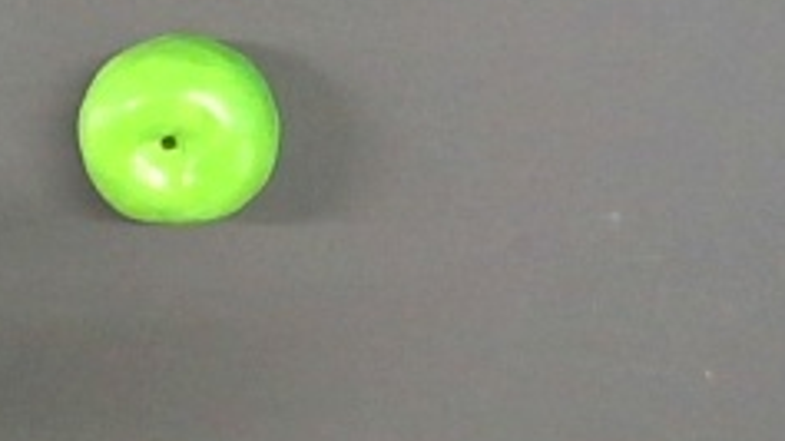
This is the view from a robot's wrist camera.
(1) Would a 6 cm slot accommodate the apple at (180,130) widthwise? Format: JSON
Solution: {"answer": false}
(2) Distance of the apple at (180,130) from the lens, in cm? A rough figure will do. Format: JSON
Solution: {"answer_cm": 49}
